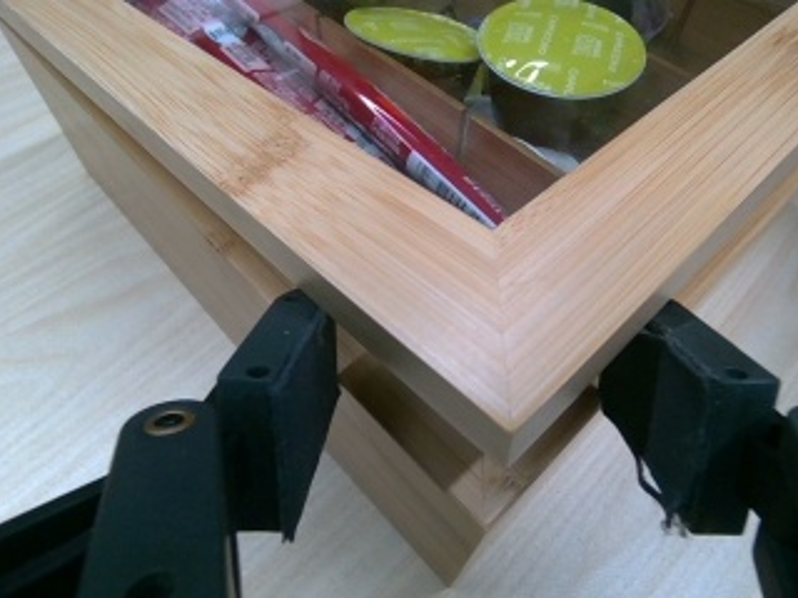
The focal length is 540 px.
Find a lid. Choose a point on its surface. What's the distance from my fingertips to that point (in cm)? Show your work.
Where the fingertips would meet: pixel (472, 335), depth ~ 11.4 cm
Lid: pixel (559, 46), depth ~ 16.7 cm
Ahead = object depth - fingertip depth = 16.7 - 11.4 = 5.3 cm
Right of the fingertips ~ 3.2 cm
Down from the fingertips ~ -8.6 cm
Total distance = sqrt(ahead**2 + right**2 + down**2) = sqrt(5.3**2 + 3.2**2 + (-8.6)**2) = 10.6 cm
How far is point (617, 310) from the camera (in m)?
0.08
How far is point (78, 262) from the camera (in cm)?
21.3
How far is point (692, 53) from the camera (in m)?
0.23
